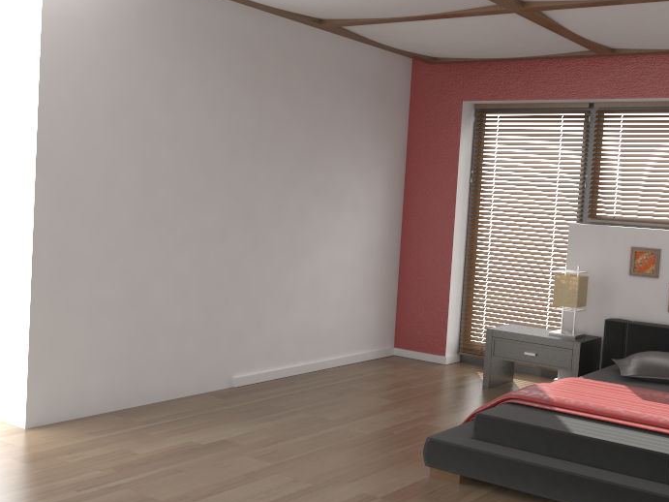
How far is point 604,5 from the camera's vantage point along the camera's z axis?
14.4ft

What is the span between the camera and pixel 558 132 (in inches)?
253

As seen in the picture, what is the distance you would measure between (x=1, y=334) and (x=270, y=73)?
2.36m

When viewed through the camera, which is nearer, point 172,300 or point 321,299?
point 172,300

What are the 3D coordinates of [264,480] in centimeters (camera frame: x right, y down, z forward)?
(-31, 102, 386)

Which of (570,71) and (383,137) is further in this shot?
(383,137)

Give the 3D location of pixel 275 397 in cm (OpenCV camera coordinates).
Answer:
(-37, 92, 543)

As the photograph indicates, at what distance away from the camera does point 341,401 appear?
5417 mm

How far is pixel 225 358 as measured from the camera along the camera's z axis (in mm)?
5590

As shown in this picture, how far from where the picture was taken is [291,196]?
5.97 metres

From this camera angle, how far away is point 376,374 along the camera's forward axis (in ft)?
20.7

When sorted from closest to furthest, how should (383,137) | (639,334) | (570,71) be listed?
(639,334)
(570,71)
(383,137)

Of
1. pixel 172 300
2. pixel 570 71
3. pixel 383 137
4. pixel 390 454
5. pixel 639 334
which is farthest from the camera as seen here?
pixel 383 137

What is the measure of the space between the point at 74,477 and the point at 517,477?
1.93 metres

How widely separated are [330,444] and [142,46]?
2421 millimetres

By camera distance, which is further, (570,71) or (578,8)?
(570,71)

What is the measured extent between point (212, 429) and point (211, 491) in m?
0.96

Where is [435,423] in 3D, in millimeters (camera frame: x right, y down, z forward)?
(591, 1007, 5007)

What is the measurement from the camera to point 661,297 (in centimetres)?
571

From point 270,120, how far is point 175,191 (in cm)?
94

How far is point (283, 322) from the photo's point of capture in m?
6.02

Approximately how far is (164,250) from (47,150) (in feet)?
3.11

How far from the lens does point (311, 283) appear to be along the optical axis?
622 cm
